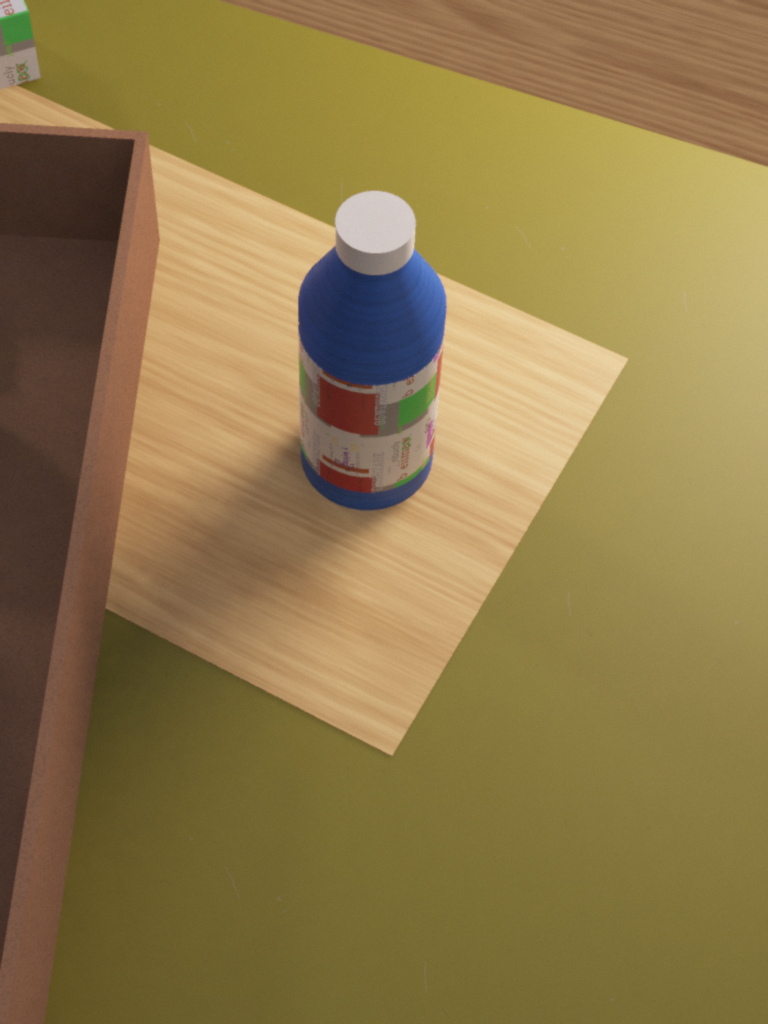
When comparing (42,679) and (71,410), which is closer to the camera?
(42,679)

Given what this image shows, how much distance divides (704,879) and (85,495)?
287mm

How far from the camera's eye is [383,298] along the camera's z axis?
2.381 feet

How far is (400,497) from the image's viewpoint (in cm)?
83.2

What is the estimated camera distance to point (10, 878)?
0.739 metres

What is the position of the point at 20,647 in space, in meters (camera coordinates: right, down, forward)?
(-0.151, 0.056, 0.791)

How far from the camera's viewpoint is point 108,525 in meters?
0.800

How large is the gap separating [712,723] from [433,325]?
20.2 cm

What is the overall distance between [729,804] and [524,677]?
0.098 metres

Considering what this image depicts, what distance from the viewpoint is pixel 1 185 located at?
0.874 m

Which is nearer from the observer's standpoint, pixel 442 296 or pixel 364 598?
pixel 442 296

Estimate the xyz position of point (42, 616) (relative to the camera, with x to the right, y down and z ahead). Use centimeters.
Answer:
(-14.3, 4.4, 79.9)

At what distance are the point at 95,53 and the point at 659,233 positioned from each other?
0.302m

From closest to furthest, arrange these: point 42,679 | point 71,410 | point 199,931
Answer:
point 199,931
point 42,679
point 71,410

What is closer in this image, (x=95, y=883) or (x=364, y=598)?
(x=95, y=883)

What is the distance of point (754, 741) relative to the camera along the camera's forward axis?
78.2 centimetres

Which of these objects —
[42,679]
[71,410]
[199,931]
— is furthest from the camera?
[71,410]

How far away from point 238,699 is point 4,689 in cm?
9.6

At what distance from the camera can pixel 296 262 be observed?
0.904m

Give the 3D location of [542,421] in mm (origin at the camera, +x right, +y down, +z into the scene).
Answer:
(72, -41, 861)

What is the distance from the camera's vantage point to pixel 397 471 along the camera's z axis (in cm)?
81.2

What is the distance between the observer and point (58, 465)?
33.00 inches

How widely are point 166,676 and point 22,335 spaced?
0.614ft
